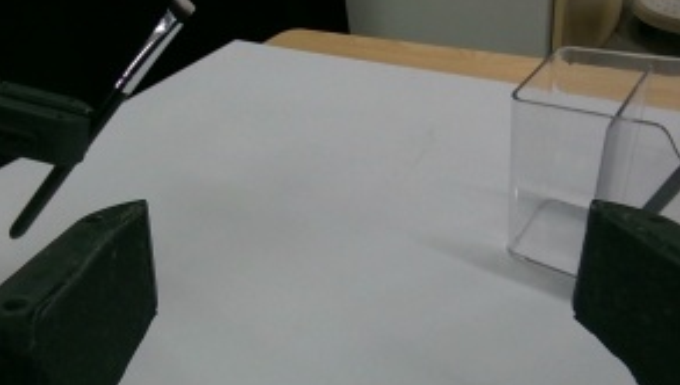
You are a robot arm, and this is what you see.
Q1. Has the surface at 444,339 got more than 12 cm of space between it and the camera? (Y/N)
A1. Y

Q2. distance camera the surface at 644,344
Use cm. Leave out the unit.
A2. 8.3

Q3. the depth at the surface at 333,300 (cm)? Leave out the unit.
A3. 28.7

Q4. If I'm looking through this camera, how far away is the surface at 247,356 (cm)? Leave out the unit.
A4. 26.5

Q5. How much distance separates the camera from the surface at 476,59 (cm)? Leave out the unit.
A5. 54.2

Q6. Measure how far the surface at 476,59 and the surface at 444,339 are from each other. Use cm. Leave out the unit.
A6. 37.2

